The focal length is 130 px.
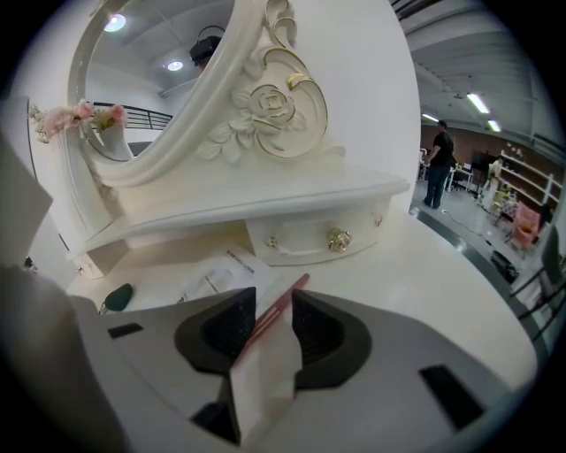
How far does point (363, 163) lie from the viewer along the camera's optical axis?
0.220 m

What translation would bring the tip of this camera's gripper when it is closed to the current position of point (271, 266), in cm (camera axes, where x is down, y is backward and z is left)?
(-0.5, -5.1, -0.2)

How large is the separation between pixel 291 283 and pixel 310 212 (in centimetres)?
7.6

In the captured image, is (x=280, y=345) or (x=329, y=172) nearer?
(x=280, y=345)

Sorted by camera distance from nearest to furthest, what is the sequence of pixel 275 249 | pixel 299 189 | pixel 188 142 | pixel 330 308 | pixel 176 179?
pixel 330 308
pixel 299 189
pixel 275 249
pixel 188 142
pixel 176 179

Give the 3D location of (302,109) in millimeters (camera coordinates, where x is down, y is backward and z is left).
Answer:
(-176, -160, -40)

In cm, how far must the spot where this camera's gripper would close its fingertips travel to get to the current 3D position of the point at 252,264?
5.3

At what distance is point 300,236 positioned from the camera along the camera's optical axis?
0.431 feet

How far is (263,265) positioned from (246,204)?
7.8cm

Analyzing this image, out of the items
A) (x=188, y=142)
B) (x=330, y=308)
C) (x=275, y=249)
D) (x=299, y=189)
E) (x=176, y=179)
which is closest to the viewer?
(x=330, y=308)

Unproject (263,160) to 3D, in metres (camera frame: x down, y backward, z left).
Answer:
(-0.105, -0.198, 0.019)

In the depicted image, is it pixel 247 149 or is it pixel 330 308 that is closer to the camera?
pixel 330 308

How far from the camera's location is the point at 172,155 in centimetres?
16.8

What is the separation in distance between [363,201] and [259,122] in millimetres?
174

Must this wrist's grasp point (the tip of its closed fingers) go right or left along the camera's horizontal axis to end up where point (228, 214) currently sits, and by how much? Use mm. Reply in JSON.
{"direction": "left", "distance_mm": 32}

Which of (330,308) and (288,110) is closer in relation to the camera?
(330,308)

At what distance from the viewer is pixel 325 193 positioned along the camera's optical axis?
103 mm

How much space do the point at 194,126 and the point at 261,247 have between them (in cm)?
20.2

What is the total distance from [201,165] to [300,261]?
0.689 ft

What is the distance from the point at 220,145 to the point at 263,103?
88 millimetres

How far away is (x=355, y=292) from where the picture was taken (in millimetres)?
116

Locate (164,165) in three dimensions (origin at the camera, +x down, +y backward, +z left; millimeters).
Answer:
(-105, -175, 187)

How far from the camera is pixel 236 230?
22.8 cm

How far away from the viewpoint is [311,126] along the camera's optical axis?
0.173m

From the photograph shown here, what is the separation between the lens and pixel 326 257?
148 millimetres

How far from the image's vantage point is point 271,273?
0.467 ft

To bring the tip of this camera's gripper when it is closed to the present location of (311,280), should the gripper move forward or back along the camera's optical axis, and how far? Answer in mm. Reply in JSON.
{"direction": "forward", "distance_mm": 31}
